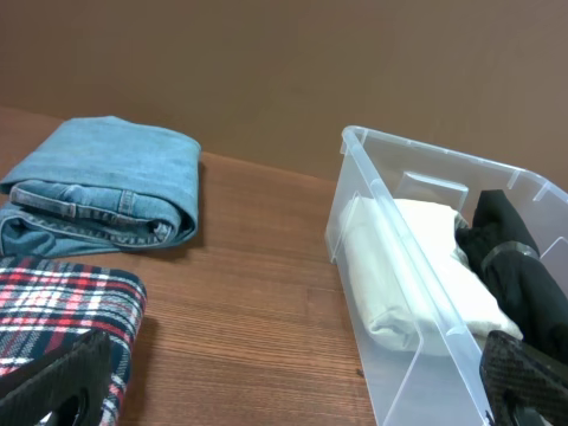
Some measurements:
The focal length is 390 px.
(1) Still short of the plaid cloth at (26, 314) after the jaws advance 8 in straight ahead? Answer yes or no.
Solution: No.
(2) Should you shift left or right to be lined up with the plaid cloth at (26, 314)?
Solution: Left.
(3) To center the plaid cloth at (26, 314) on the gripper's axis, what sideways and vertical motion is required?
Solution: 6.3 in to the left; 3.1 in down.
